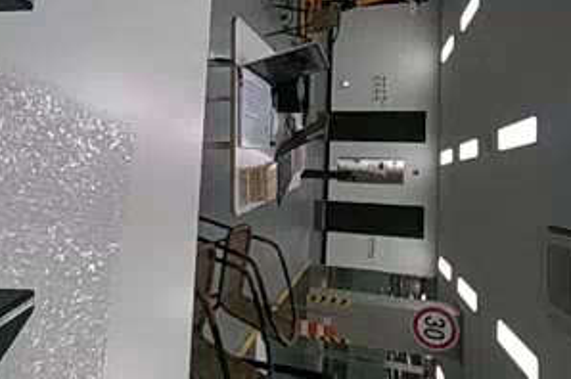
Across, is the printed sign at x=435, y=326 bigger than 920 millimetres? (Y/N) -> N
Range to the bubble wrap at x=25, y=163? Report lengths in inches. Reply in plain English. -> From the viewpoint of this photo, the bubble wrap at x=25, y=163 is 12.7 inches away.
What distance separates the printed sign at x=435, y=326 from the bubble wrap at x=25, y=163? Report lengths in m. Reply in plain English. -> The distance separating the printed sign at x=435, y=326 and the bubble wrap at x=25, y=163 is roughly 4.880 metres.
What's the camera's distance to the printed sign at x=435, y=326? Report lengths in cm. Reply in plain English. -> The printed sign at x=435, y=326 is at a depth of 423.3 centimetres.
